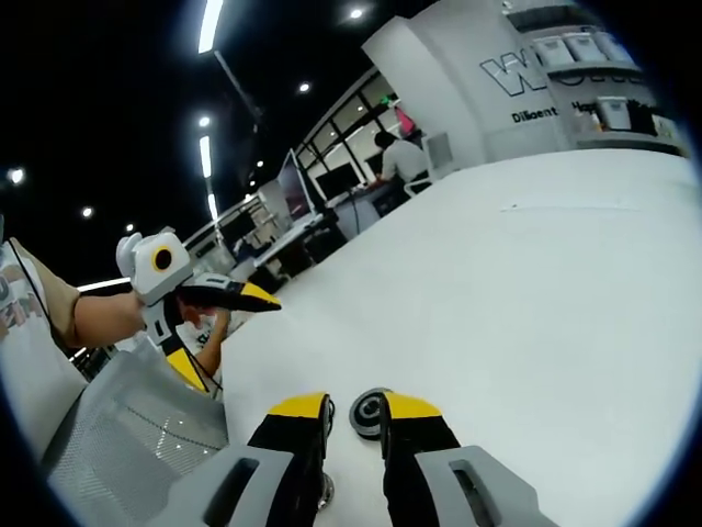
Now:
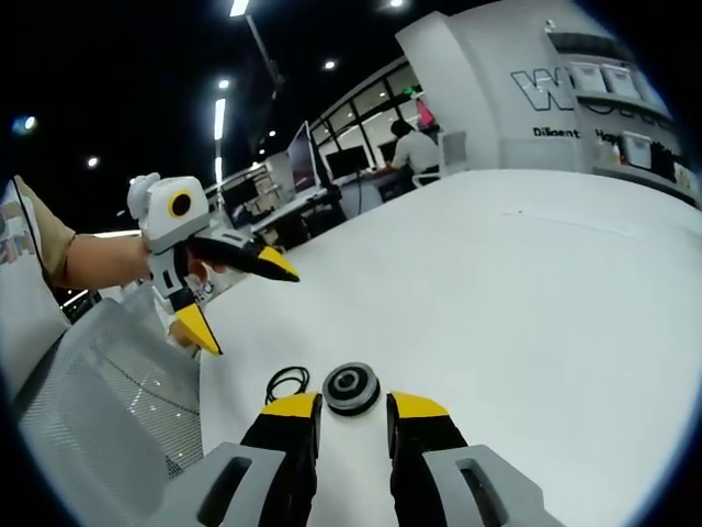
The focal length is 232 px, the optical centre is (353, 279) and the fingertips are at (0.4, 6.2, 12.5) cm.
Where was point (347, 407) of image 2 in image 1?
[373, 433]
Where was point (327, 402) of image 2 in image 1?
[354, 429]
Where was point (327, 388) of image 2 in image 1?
[353, 414]
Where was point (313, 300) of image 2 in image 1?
[321, 325]
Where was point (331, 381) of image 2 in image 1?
[357, 408]
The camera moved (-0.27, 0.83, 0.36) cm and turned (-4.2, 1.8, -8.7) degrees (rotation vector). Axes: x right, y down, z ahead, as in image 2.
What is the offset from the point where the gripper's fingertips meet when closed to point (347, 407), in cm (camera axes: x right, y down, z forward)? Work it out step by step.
Match in image 1: (373, 433)
Lens distortion: too large to triangulate
Estimated depth: about 14.5 cm
Right of the camera: about -0.5 cm
Down from the camera: about 9.0 cm
From the fingertips = (right, down, depth) - fingertips = (-0.5, 9.0, 14.5) - (0.4, 6.2, 12.5) = (-0.9, 2.8, 2.0) cm
If I closed now, would that point be between the fingertips? no
